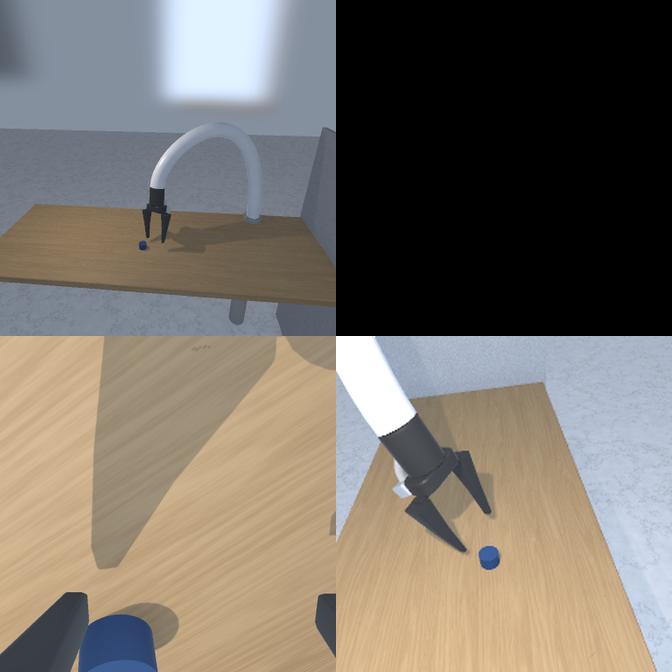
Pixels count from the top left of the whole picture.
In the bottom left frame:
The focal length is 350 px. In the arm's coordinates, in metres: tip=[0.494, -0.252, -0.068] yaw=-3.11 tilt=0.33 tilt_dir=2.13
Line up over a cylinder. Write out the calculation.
Cylinder: at (117, 646)
Where the gripper would land: (186, 559)
Gap right in the picture ≈ -0.032 m
Gap up in the picture ≈ -0.027 m
Picture right, in the arm's axes = (cos(yaw), sin(yaw)) = (cos(-3.11), sin(-3.11)) = (-1.000, -0.032)
Picture up, in the arm's axes = (-sin(yaw), cos(yaw)) = (0.032, -1.000)
Move = gap right · picture right + gap up · picture up = -0.032 · (-1.000, -0.032) + (-0.027) · (0.032, -1.000) = (0.031, 0.028) m
Goal = tip + move = (0.494, -0.252) + (0.031, 0.028) = (0.525, -0.224) m
Distance to move = √(0.031² + 0.028²) = 0.042 m
Lined up before moving (within 0.02 m)? 0.042 ≥ 0.02, so no
